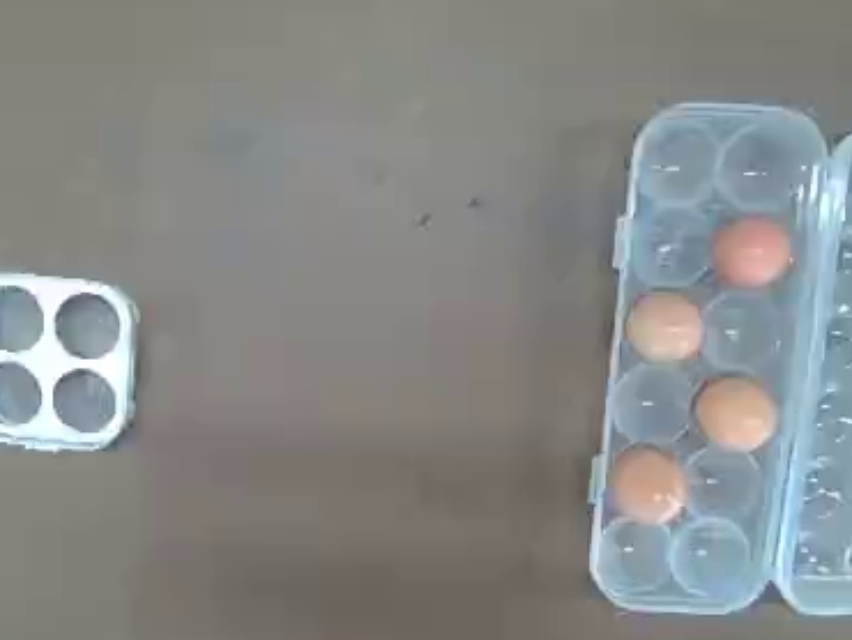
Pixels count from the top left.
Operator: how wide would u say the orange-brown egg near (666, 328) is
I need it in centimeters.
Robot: 4.0 centimeters
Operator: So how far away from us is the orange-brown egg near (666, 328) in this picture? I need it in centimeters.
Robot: 51.2 centimeters
